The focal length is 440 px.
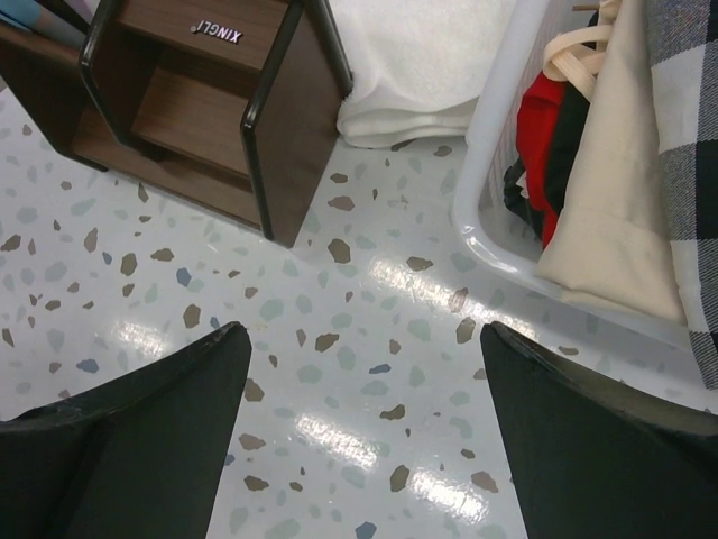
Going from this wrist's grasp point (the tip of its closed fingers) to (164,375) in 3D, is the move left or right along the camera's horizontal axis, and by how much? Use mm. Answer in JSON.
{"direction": "left", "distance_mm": 42}

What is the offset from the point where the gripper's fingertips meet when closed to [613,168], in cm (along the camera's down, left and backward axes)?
(-6.9, -11.7, -5.8)

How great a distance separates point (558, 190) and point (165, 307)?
301 millimetres

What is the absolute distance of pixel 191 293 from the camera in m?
0.35

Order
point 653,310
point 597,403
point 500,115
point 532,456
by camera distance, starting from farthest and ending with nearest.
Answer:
point 500,115 > point 653,310 > point 532,456 > point 597,403

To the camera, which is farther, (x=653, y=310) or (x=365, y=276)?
(x=365, y=276)

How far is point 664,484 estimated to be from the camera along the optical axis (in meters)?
0.06

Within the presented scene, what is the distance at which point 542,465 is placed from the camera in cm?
9.8

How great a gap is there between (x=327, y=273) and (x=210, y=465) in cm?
23.9

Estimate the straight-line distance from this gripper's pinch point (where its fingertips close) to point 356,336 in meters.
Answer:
0.19

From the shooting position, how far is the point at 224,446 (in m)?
0.12

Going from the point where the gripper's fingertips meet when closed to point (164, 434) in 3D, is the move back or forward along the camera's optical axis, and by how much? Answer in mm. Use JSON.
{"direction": "back", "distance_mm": 62}

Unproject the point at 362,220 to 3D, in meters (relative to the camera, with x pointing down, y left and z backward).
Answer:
(-0.044, 0.004, -0.346)

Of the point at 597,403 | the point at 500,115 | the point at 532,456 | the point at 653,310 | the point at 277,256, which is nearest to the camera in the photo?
the point at 597,403

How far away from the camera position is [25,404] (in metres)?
0.36

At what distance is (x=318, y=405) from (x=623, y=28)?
301 millimetres

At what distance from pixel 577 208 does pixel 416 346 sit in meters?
0.16

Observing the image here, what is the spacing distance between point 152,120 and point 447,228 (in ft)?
0.71

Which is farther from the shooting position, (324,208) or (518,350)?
(324,208)

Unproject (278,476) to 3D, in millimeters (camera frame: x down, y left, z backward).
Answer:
(152, 68, -333)

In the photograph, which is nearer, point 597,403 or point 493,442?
point 597,403

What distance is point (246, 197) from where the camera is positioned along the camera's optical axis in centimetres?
31.0

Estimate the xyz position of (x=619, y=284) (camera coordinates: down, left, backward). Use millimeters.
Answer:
(4, -115, -200)

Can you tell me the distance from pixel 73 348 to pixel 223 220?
16.4cm

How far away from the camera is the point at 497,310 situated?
0.33m

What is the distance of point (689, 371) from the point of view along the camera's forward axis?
0.31m

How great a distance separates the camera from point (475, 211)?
23.4 cm
